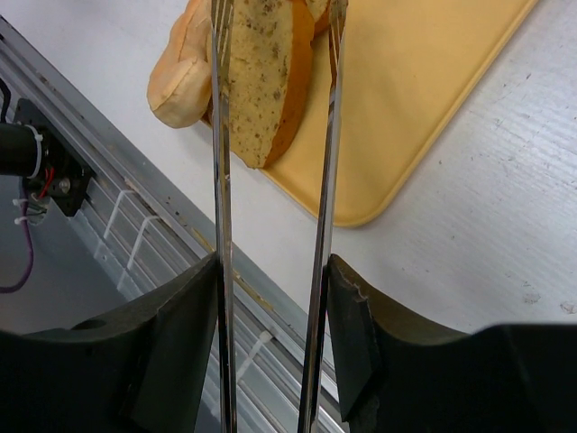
Tell me how far into the scene the spot at column 489, row 133 sits, measured from the camera.
18.9 centimeters
Estimate depth: the spot at column 50, row 93.
47.0 centimeters
Find the depth of the spot at column 262, row 176.
26.8 centimeters
